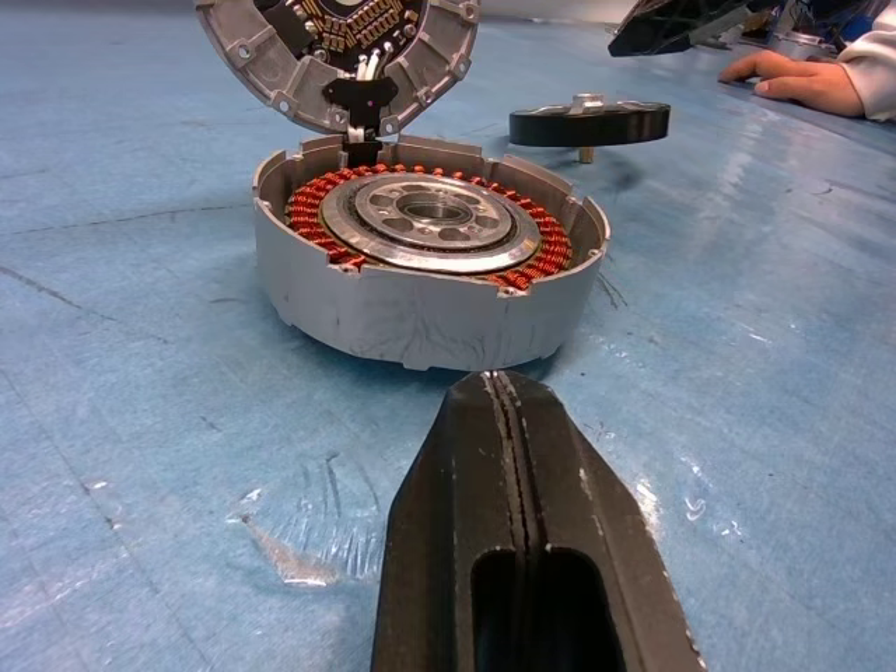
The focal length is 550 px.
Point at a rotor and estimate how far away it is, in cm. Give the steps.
Pixel: (588, 121)
Edge pixels: (510, 128), (668, 128)
Size in pixels = 668 - 510 = 158 px
True size: about 7.9 cm
Depth = focal length * true size / size in pixels = 550 * 7.9 / 158 = 27.5 cm
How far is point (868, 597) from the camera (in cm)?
10.8
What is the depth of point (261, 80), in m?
0.158
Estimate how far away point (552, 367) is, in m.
0.152
